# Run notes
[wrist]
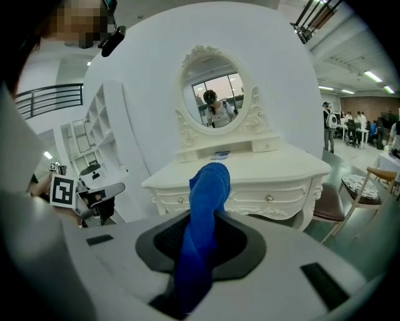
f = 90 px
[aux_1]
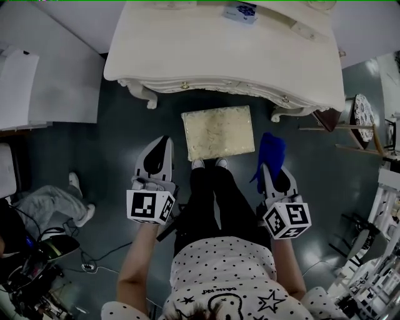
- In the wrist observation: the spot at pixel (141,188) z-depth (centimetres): 100
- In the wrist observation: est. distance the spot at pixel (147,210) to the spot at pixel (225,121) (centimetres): 129
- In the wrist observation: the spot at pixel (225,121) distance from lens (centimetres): 67
